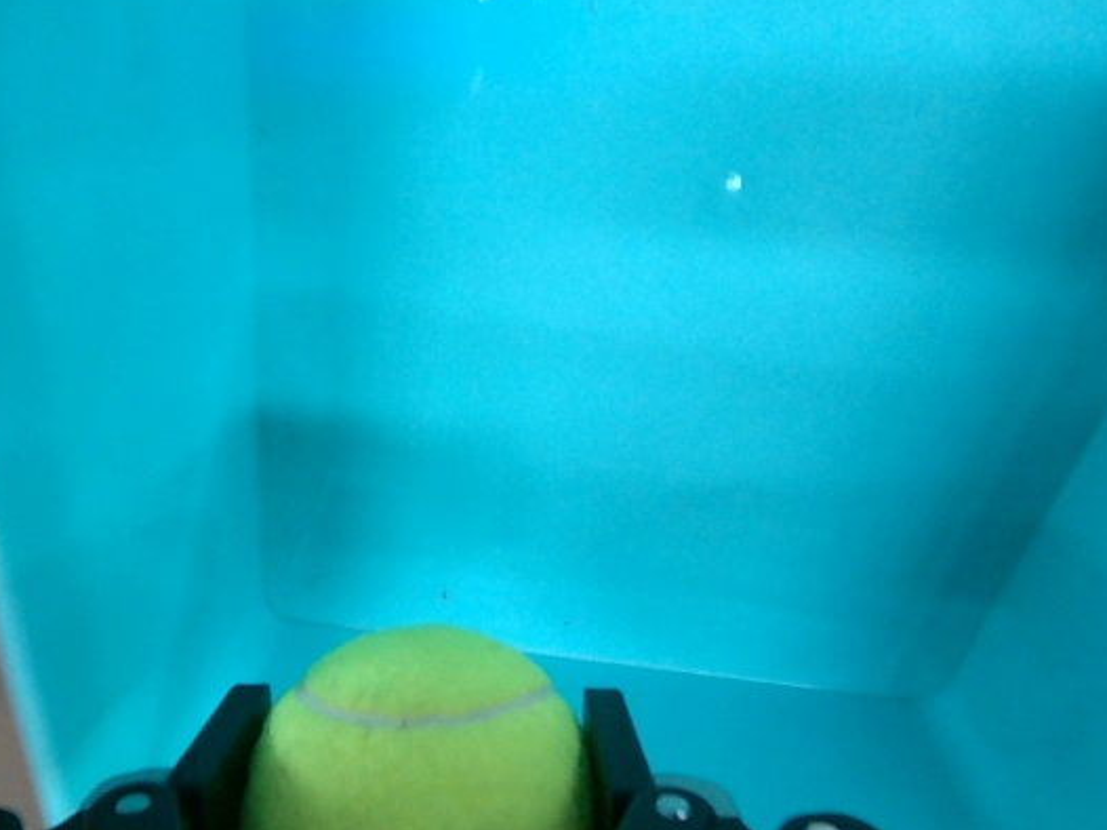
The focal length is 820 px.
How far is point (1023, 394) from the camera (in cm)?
21.4
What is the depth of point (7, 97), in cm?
11.0
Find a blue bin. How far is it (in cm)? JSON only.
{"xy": [645, 302], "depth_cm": 20.8}
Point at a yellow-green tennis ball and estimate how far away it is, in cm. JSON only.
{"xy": [417, 795], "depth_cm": 11.8}
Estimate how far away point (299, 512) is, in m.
0.247
